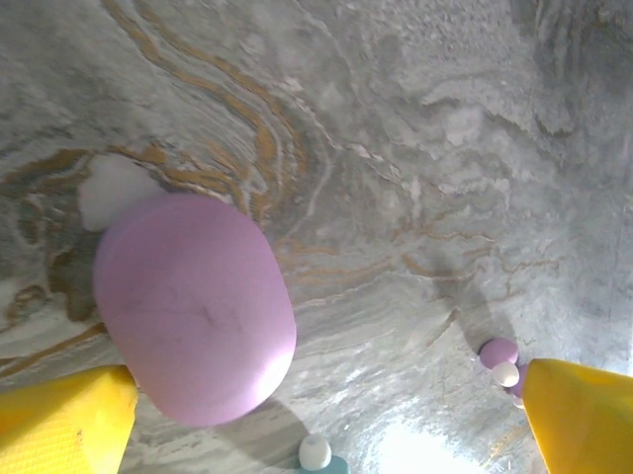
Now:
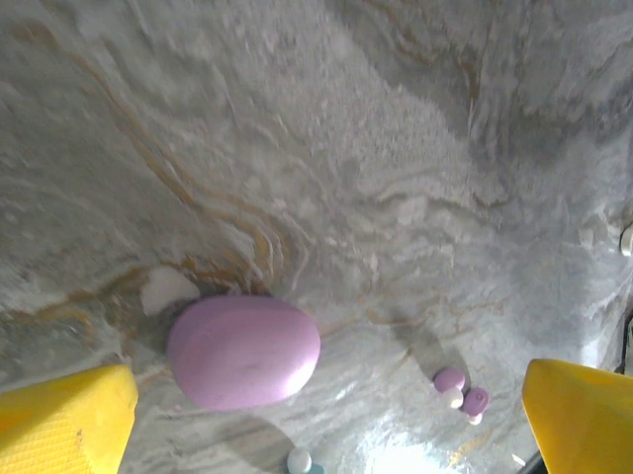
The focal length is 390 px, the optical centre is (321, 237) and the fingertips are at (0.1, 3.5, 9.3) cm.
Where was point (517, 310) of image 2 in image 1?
[573, 273]
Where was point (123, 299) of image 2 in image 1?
[47, 200]
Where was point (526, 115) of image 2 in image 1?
[601, 20]
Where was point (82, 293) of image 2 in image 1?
out of view
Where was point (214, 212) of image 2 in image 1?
[194, 80]
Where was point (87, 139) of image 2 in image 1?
out of view
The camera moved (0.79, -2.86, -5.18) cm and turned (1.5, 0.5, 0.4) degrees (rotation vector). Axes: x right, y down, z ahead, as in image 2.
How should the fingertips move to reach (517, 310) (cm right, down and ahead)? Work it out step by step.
Match in image 1: (573, 273)
Lens distortion: small
With the camera's turn undone = (573, 273) rotated by (-1.5, -0.5, -0.4) degrees = (569, 281)
Parallax in x = 569 - 517 = 52 px
Pixels from centre = 569 - 321 = 248 px
Depth = (focal length * move right - pixels from centre * move ahead) / parallax = (390 * 0.79 - 248 * (-5.18)) / 52 = (308.1 - (-1284.64)) / 52 = 1592.74 / 52 = 30.6 cm
Right of the camera: about 15.6 cm
Down from the camera: about 5.8 cm
Offset = (right, down, depth) - fingertips = (15.6, 5.8, 30.6) - (0.1, 3.5, 9.3) = (15.5, 2.3, 21.3) cm
If I closed now, would that point be between the fingertips? no
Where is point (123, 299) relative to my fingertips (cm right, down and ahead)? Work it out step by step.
Match in image 1: (47, 200)
Lens distortion: small
With the camera's turn undone = (47, 200) rotated by (-1.5, -0.5, -0.4) degrees = (42, 212)
Parallax in y = 212 - 299 = -87 px
Pixels from centre = 212 - 237 = -25 px
Depth = (focal length * move down - pixels from centre * move ahead) / parallax = (390 * (-2.86) - (-25) * (-5.18)) / (-87) = (-1115.4 - 129.5) / (-87) = -1244.9 / (-87) = 14.3 cm
Right of the camera = (x - centre x) * depth / focal length = (123 - 321) * 14.3 / 390 = -7.3 cm
Down from the camera = (y - centre y) * depth / focal length = (299 - 237) * 14.3 / 390 = 2.3 cm
Offset = (right, down, depth) - fingertips = (-7.3, 2.3, 14.3) - (0.1, 3.5, 9.3) = (-7.4, -1.2, 5.0) cm
If I closed now, would that point be between the fingertips? no
